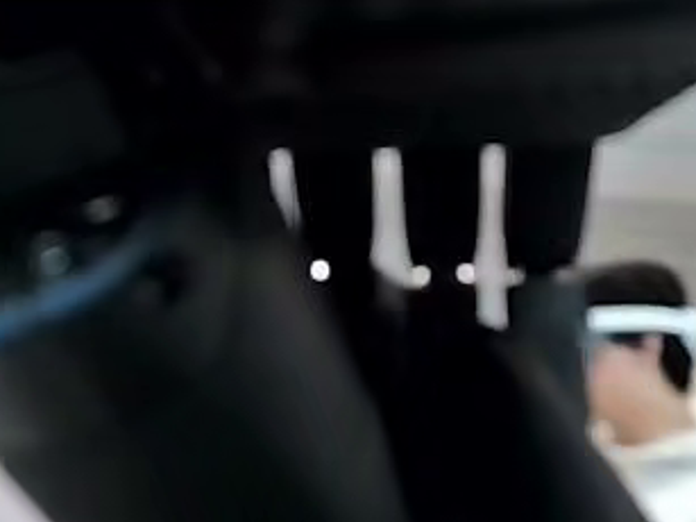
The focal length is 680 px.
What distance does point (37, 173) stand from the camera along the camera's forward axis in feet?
0.202

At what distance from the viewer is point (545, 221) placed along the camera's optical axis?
0.112 meters

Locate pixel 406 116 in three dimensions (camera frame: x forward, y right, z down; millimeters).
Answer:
(70, 6, -14)

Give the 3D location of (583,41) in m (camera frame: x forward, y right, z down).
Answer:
(0.060, 0.021, -0.020)

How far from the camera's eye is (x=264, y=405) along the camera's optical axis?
65 millimetres

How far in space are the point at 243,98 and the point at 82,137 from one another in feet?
0.045

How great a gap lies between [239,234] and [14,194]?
19 millimetres

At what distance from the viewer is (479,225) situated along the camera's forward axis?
0.384 feet

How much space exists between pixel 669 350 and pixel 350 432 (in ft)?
3.103

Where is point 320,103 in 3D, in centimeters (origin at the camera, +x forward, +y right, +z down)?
(6.6, -0.2, -1.5)

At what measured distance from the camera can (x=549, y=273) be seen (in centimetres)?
11.6

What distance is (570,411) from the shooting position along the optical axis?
0.092 metres

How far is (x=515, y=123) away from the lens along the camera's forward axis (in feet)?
0.236

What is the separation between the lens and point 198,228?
0.061 m

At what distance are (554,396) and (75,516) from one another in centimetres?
6.0

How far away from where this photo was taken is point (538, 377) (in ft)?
0.315
